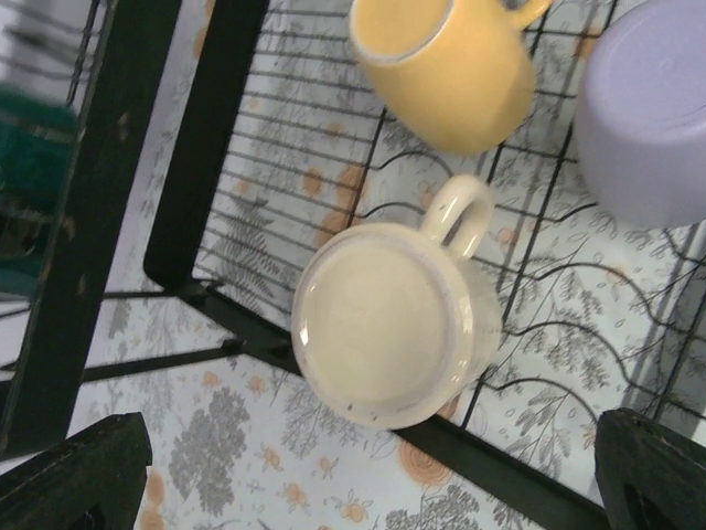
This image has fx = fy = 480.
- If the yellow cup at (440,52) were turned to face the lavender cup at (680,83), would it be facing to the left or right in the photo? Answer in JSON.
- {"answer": "right"}
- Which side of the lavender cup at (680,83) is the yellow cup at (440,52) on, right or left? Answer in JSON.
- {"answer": "left"}
